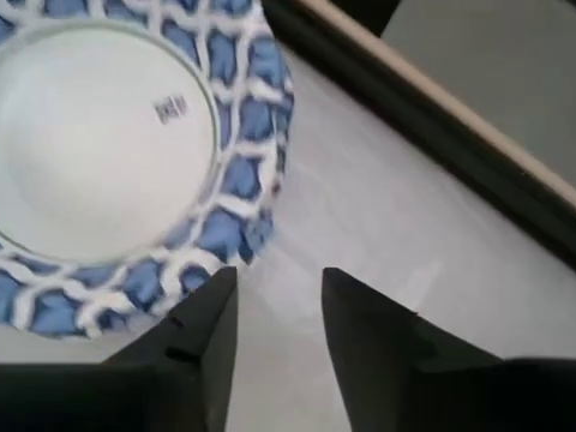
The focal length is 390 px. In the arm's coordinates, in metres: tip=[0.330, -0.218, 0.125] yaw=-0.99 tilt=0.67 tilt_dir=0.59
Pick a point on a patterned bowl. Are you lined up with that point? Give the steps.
Patterned bowl: pixel (3, 264)
Spot straight below the gripper: (264, 308)
Error right in the picture ≈ -0.103 m
Error up in the picture ≈ 0.013 m
Picture right, in the arm's axes = (cos(yaw), sin(yaw)) = (cos(-0.99), sin(-0.99)) = (0.549, -0.836)
Picture up, in the arm's axes = (-sin(yaw), cos(yaw)) = (0.836, 0.549)
Move = error right * picture right + error up * picture up = -0.103 * (0.549, -0.836) + 0.013 * (0.836, 0.549) = (-0.046, 0.093) m
New position = tip + move = (0.330, -0.218) + (-0.046, 0.093) = (0.284, -0.125) m
Length of the move = sqrt((-0.046)^2 + 0.093^2) = 0.104 m
Lined up (within 0.02 m)? 0.104 >= 0.02, so no
